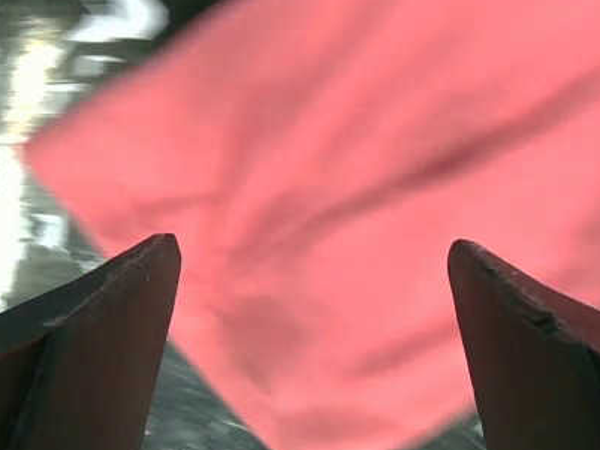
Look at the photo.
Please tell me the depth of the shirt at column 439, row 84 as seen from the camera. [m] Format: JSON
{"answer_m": 0.263}
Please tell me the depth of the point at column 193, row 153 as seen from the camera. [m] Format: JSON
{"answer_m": 0.246}
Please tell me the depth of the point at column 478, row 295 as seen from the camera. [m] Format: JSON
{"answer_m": 0.128}
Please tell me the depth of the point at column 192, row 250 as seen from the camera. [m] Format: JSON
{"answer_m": 0.260}
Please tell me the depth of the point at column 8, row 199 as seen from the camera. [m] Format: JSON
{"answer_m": 0.244}
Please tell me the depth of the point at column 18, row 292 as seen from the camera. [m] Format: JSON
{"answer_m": 0.257}
